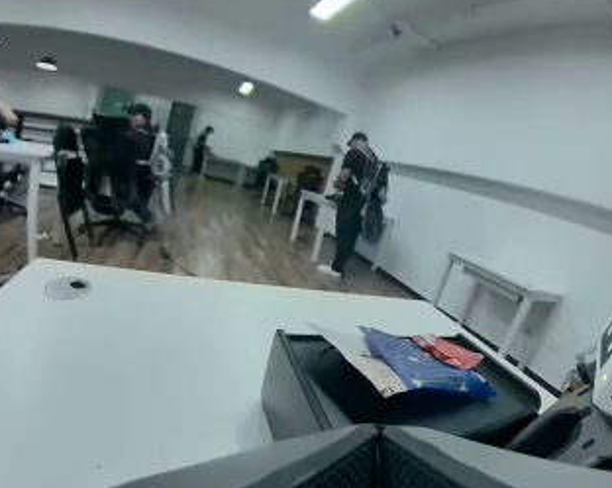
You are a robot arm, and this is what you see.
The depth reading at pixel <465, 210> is 2.62 metres.
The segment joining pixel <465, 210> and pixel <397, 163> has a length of 1.30 metres.
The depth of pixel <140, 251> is 2.48 metres.
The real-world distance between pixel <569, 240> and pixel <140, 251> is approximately 3.43 metres.
